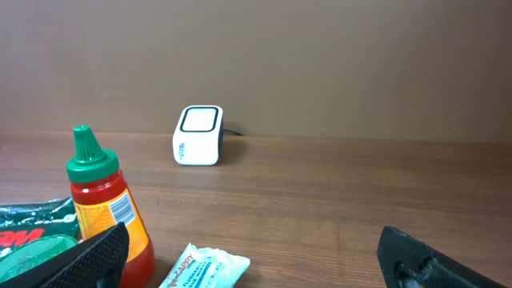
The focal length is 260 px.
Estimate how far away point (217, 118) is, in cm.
54.3
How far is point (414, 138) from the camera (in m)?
0.599
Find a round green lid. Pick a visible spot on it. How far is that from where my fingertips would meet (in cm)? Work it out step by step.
Where the fingertips would meet: pixel (253, 238), depth ≈ 9.5 cm
Round green lid: pixel (93, 164), depth ≈ 22.0 cm
Ahead = object depth - fingertip depth = 22.0 - 9.5 = 12.5 cm
Right of the fingertips ≈ -13.7 cm
Down from the fingertips ≈ -1.7 cm
Distance = sqrt(ahead^2 + right^2 + down^2) = sqrt(12.5^2 + (-13.7)^2 + (-1.7)^2) = 18.6 cm
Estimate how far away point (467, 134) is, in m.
0.580
